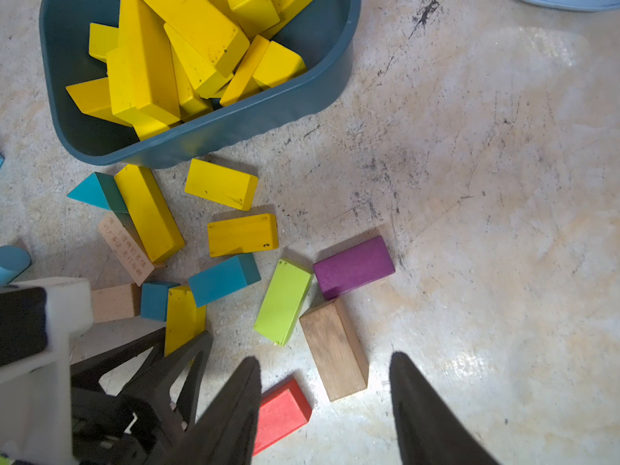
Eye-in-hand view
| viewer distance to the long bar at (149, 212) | 24.8 centimetres |
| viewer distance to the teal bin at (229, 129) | 20.0 centimetres |
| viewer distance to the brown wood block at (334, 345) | 18.7 centimetres |
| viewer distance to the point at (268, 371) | 23.1 centimetres |
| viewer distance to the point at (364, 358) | 20.5 centimetres |
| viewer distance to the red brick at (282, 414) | 21.2 centimetres |
